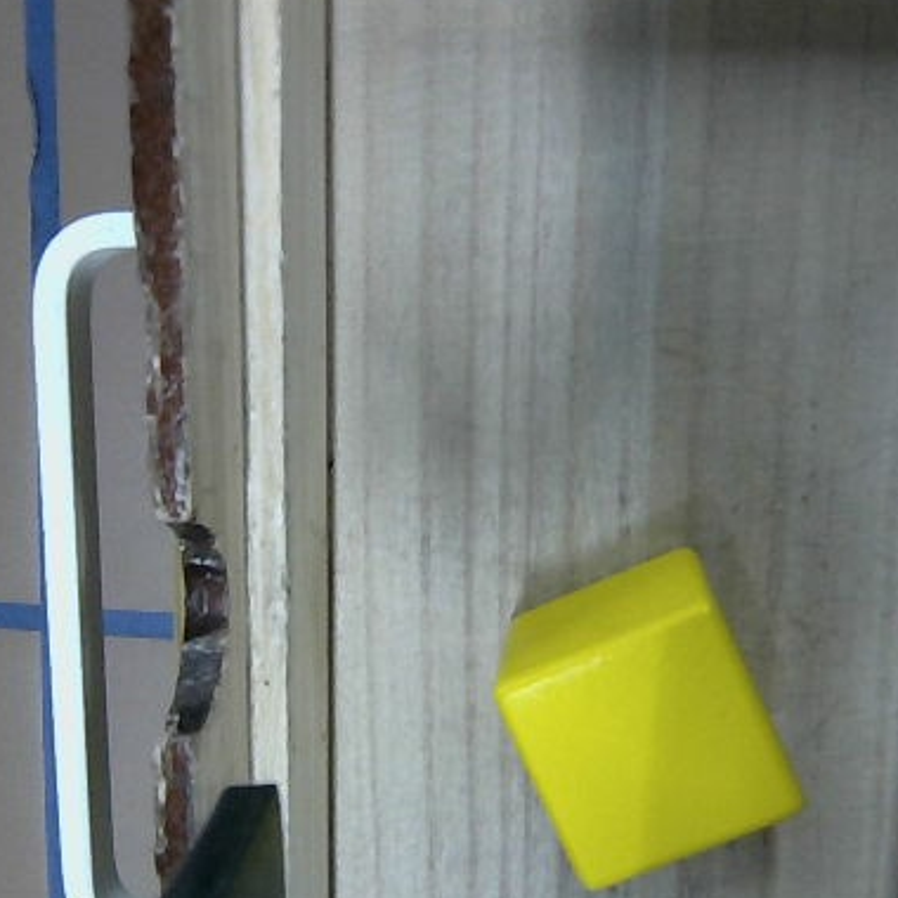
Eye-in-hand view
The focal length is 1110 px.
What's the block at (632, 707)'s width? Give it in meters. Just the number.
0.046
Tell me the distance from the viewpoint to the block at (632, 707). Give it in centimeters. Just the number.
21.0
